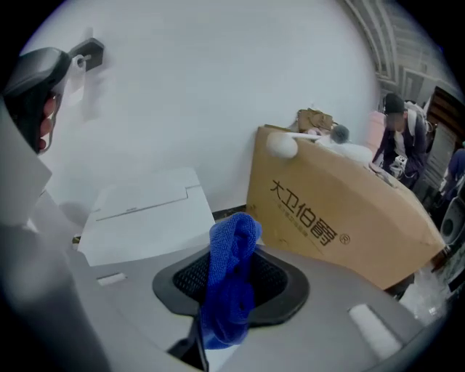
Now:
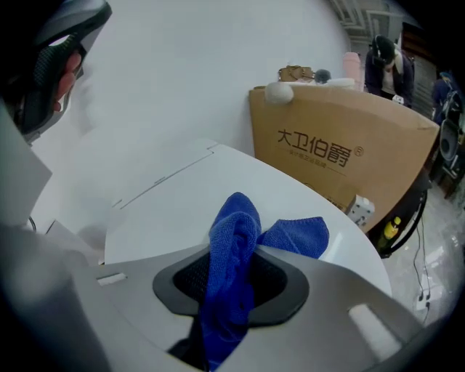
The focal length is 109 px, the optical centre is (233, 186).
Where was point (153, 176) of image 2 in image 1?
[131, 197]
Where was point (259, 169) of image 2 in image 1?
hidden
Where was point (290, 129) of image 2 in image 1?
[284, 185]
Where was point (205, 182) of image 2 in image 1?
[161, 236]
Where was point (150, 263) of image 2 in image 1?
on the gripper
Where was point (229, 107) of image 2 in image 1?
[234, 139]
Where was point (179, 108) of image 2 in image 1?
[181, 129]
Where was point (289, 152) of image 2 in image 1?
[277, 205]
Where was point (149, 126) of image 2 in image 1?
[149, 137]
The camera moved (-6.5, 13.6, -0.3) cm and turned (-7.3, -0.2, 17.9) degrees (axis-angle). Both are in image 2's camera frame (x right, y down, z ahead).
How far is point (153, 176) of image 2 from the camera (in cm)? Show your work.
In image 1: (131, 197)
Lens distortion: too large to triangulate
Depth by eye ≈ 30.0 cm
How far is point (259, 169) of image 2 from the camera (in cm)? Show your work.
In image 1: hidden, so can't triangulate
Depth by eye ≈ 21.9 cm
